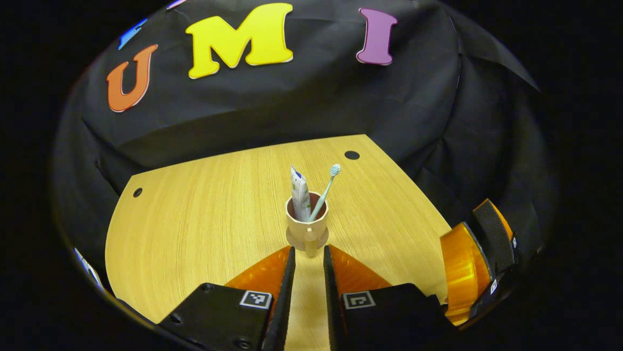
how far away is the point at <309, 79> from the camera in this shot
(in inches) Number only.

18.0

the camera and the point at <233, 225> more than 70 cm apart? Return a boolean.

false

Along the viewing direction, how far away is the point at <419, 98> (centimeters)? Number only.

47.0

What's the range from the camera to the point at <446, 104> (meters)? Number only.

0.445

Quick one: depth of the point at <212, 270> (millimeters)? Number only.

248

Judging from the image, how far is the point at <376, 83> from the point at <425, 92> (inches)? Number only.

7.5

